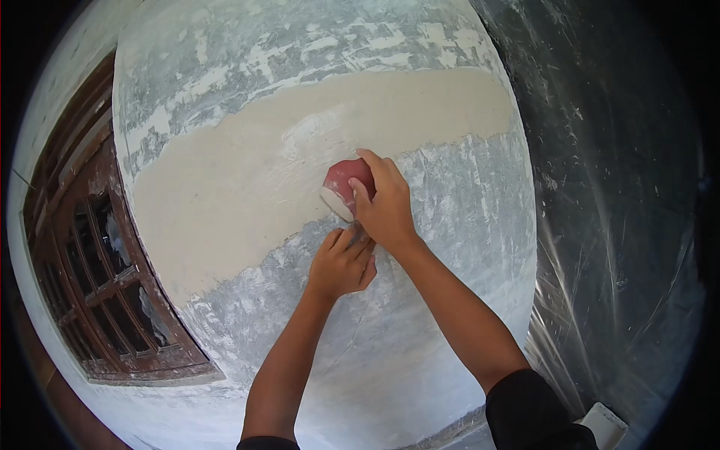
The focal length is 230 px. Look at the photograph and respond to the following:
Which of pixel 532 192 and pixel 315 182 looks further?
pixel 532 192

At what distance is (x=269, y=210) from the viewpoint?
0.354m

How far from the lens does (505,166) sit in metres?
0.433

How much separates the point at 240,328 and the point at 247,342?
4.0 cm

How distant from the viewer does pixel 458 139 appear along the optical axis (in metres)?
0.397

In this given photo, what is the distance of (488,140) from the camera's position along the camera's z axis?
0.412 metres

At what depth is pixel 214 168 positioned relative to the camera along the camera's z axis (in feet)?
1.039

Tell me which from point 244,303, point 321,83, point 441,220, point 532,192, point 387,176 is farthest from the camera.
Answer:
point 532,192

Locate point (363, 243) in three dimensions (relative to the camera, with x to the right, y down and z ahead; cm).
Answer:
(0.6, 2.1, 36.7)

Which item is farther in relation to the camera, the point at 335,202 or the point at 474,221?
the point at 474,221

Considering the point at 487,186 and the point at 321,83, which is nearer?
the point at 321,83

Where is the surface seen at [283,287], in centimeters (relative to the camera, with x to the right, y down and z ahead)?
(-13.4, 10.0, 38.5)

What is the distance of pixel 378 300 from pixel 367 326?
0.063 meters

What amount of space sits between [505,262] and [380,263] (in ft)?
1.108

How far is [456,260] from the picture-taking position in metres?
0.456

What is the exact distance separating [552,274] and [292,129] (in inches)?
33.57

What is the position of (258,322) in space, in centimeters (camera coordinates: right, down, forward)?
(-19.5, 17.7, 39.1)

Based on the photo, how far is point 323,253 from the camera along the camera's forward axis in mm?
349

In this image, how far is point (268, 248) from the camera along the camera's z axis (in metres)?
0.367

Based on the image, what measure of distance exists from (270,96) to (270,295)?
34.5 centimetres

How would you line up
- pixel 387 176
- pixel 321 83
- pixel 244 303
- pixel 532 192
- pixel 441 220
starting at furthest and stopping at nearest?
1. pixel 532 192
2. pixel 441 220
3. pixel 244 303
4. pixel 321 83
5. pixel 387 176

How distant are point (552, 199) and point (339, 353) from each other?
68.0cm

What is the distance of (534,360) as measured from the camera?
79.1 centimetres
